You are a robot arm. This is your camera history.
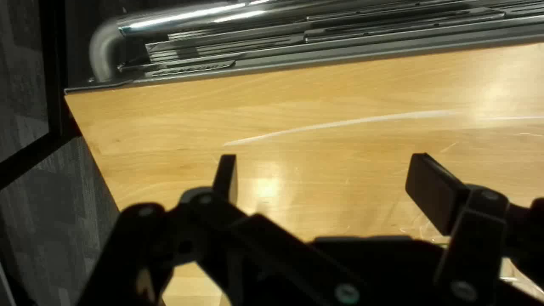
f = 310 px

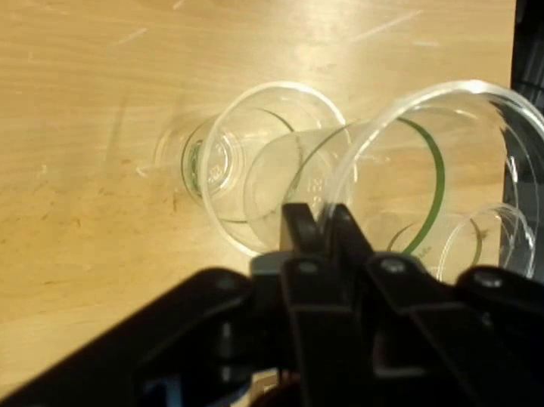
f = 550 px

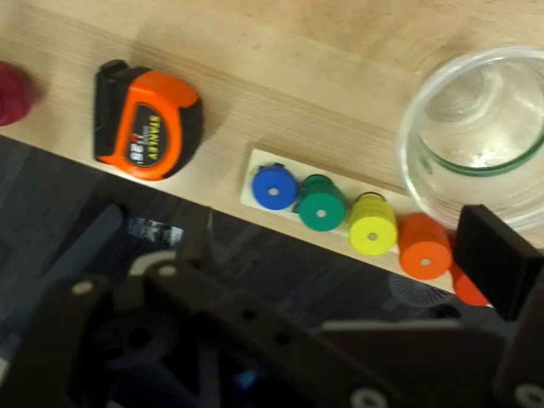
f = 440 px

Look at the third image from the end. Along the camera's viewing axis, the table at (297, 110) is 304 millimeters out.
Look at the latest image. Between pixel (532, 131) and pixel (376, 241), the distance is 137 millimeters.
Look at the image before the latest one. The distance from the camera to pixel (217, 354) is 120 millimeters.
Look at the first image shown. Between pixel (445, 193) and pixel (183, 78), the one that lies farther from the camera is pixel (183, 78).
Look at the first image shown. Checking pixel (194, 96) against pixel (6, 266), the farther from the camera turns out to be pixel (6, 266).
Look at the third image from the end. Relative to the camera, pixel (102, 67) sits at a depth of 323 millimeters.
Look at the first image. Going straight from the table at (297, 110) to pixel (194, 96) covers 104 millimeters.
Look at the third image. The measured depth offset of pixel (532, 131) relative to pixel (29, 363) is 241 millimeters.
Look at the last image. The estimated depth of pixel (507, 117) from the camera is 323 millimeters.
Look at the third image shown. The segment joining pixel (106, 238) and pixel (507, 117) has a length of 1563 millimeters.
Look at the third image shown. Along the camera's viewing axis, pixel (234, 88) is 348 millimeters out.
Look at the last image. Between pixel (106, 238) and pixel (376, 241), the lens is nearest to pixel (376, 241).
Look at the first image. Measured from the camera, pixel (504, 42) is 256 millimeters away.
